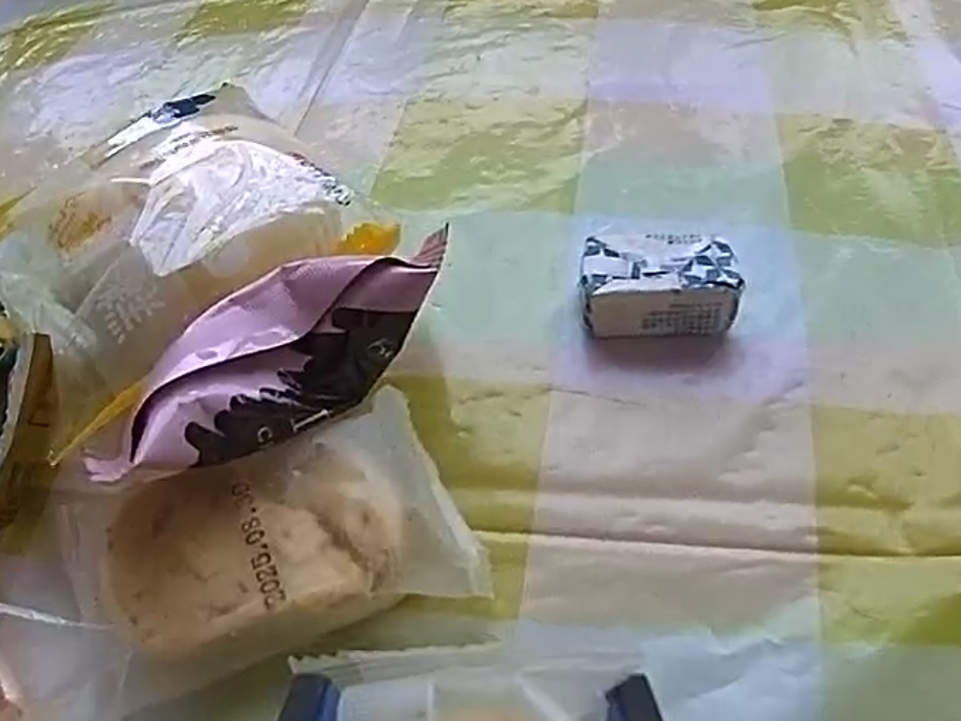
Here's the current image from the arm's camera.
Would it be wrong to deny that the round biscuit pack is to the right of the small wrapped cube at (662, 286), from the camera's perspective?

no

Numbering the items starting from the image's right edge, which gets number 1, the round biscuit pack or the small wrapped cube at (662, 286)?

the small wrapped cube

